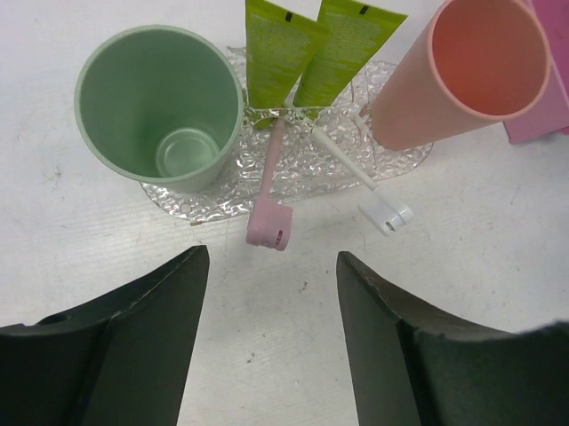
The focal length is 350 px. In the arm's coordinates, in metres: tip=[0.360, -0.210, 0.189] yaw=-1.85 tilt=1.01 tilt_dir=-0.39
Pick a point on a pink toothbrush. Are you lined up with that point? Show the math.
Pink toothbrush: pixel (269, 226)
Going straight down, the gripper lands at: (246, 256)
Gap right in the picture: about 0.002 m
Gap up in the picture: about 0.015 m
Picture right, in the arm's axes = (cos(yaw), sin(yaw)) = (cos(-1.85), sin(-1.85)) = (-0.276, -0.961)
Picture up, in the arm's axes = (-sin(yaw), cos(yaw)) = (0.961, -0.276)
Move = gap right * picture right + gap up * picture up = 0.002 * (-0.276, -0.961) + 0.015 * (0.961, -0.276) = (0.014, -0.006) m
Goal = tip + move = (0.360, -0.210) + (0.014, -0.006) = (0.374, -0.216) m
Distance to move = sqrt(0.014^2 + (-0.006)^2) = 0.015 m
Lined up (within 0.02 m)? 0.015 < 0.02, so yes
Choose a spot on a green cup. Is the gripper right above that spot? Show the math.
Green cup: pixel (158, 97)
Going straight down, the gripper lands at: (246, 256)
Gap right in the picture: about -0.071 m
Gap up in the picture: about 0.112 m
Picture right, in the arm's axes = (cos(yaw), sin(yaw)) = (cos(-1.85), sin(-1.85)) = (-0.276, -0.961)
Picture up, in the arm's axes = (-sin(yaw), cos(yaw)) = (0.961, -0.276)
Move = gap right * picture right + gap up * picture up = -0.071 * (-0.276, -0.961) + 0.112 * (0.961, -0.276) = (0.127, 0.037) m
Goal = tip + move = (0.360, -0.210) + (0.127, 0.037) = (0.487, -0.173) m
Distance to move = sqrt(0.127^2 + 0.037^2) = 0.132 m
Lined up (within 0.02 m)? 0.132 >= 0.02, so no
